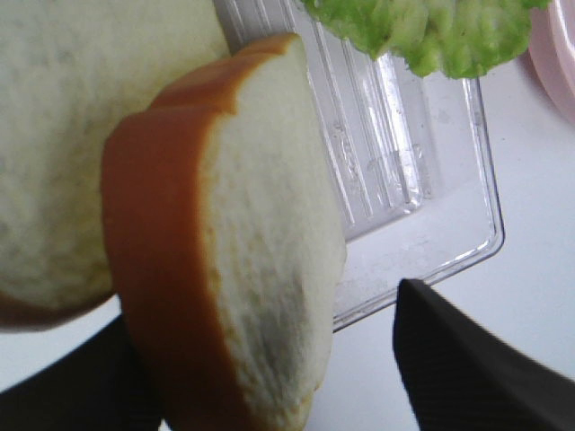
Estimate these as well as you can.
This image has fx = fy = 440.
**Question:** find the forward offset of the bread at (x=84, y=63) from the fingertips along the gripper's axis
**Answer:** 0.008 m

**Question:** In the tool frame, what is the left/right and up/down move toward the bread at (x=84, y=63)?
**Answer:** 0.047 m left / 0.064 m up

